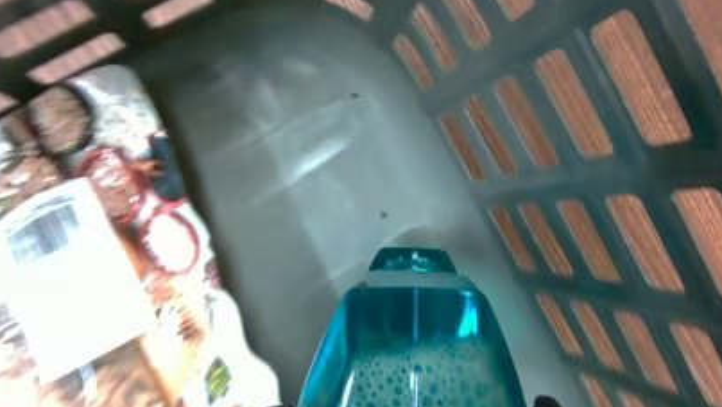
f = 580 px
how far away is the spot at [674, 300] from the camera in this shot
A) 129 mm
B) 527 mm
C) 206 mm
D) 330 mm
A

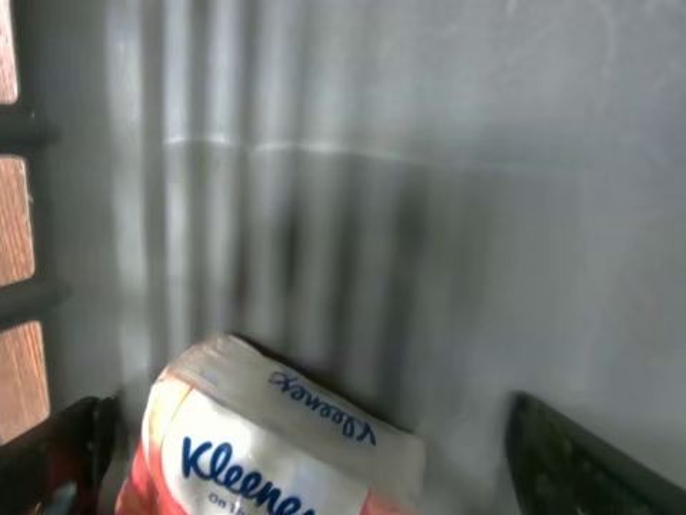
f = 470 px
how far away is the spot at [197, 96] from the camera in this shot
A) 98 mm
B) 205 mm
A

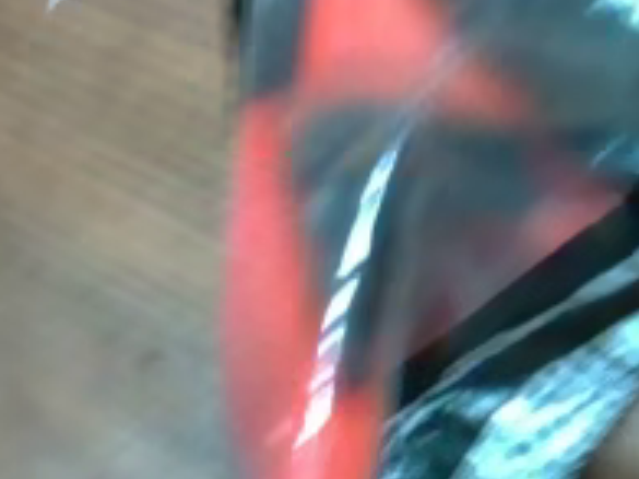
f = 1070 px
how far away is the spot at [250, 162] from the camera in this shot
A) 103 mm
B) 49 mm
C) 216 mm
A

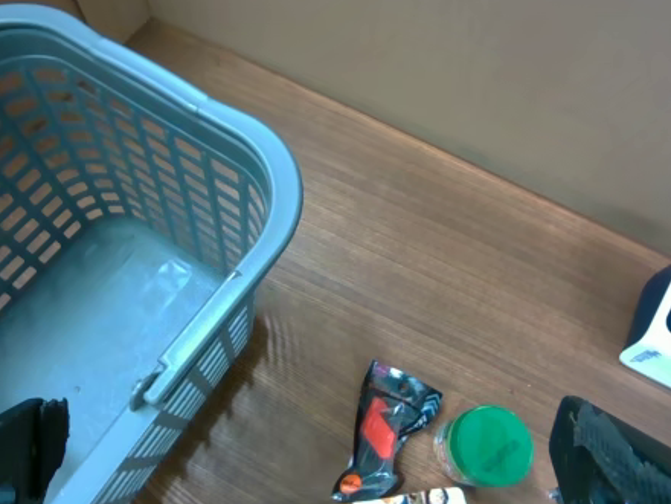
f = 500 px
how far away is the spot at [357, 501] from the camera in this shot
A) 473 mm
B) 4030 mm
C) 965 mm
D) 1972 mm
A

